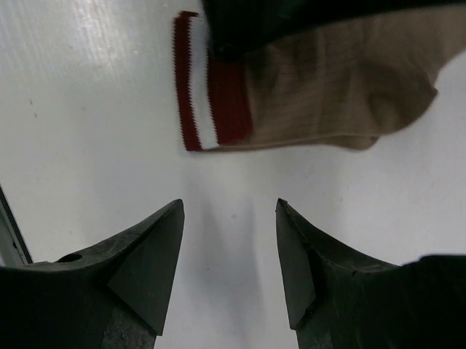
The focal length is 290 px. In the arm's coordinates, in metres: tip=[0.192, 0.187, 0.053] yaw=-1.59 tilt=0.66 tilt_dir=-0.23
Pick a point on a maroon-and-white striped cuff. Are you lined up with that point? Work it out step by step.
Maroon-and-white striped cuff: pixel (214, 110)
Spot straight below the gripper: (220, 184)
Gap right in the picture ≈ -0.004 m
Gap up in the picture ≈ 0.049 m
Picture right, in the arm's axes = (cos(yaw), sin(yaw)) = (cos(-1.59), sin(-1.59)) = (-0.019, -1.000)
Picture up, in the arm's axes = (-sin(yaw), cos(yaw)) = (1.000, -0.019)
Move = gap right × picture right + gap up × picture up = -0.004 × (-0.019, -1.000) + 0.049 × (1.000, -0.019) = (0.049, 0.003) m
Goal = tip + move = (0.192, 0.187) + (0.049, 0.003) = (0.241, 0.190) m
Length of the move = √(0.049² + 0.003²) = 0.049 m
Lined up (within 0.02 m)? 0.049 ≥ 0.02, so no
